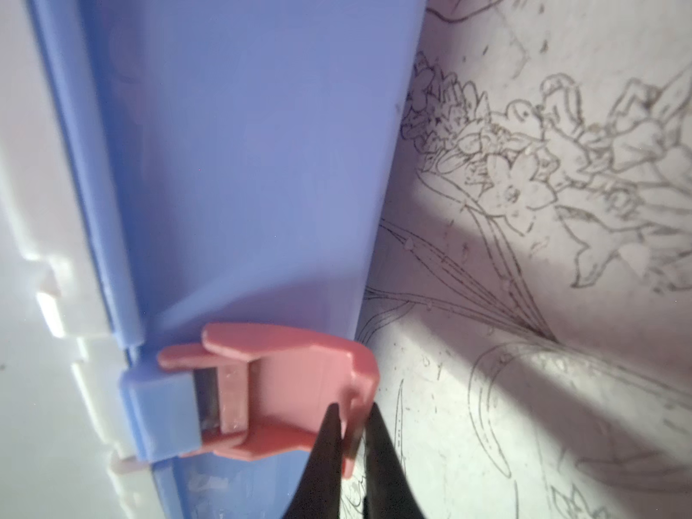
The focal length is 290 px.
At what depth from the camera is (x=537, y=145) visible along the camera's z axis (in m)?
0.077

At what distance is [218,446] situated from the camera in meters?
0.088

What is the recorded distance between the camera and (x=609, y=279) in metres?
0.069

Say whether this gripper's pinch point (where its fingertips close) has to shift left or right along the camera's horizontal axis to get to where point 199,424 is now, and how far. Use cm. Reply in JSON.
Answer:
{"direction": "left", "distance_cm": 4.3}

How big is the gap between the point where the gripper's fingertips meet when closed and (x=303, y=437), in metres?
0.017

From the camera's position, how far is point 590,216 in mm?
70

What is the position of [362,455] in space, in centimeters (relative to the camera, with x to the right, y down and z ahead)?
(1.0, 11.0, 17.7)

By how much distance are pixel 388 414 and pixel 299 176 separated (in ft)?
0.421

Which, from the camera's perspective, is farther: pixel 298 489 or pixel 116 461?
pixel 116 461

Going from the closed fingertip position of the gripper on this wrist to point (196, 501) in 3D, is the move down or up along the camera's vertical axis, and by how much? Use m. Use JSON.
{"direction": "down", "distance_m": 0.035}

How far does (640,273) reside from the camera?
64 mm

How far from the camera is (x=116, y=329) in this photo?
0.065 m

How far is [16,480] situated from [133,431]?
0.041 meters

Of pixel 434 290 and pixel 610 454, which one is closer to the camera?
pixel 610 454

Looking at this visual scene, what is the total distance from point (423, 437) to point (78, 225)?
0.463 feet

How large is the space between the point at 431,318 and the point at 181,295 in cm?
8.9

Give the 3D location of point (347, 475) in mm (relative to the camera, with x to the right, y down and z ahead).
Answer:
(1, 62, 91)

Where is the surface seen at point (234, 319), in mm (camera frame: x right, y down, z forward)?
(-31, 15, 81)

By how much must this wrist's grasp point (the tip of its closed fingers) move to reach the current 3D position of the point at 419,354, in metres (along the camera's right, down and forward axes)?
(0.030, -0.011, 0.031)

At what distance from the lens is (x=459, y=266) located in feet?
0.339

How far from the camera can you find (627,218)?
65 mm

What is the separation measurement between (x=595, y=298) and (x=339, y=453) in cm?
7.5

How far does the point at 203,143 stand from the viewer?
0.061m

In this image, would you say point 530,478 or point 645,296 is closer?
point 645,296

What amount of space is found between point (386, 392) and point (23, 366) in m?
0.133
